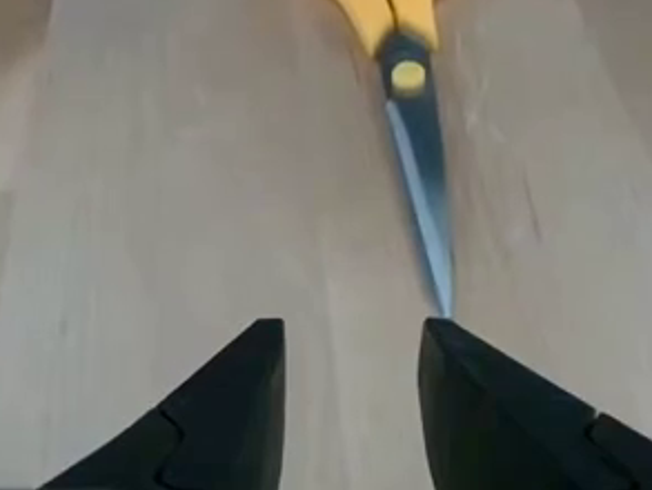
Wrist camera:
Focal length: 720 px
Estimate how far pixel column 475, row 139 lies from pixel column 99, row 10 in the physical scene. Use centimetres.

15.3 cm

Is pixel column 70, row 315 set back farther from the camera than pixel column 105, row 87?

No

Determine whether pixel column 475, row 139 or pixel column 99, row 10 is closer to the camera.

Pixel column 475, row 139

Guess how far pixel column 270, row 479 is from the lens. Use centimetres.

8.7 cm

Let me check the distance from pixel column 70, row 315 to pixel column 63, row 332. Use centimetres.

0.5 cm

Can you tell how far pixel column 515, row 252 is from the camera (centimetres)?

19.1 cm

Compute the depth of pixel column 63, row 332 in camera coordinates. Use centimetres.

19.1 cm

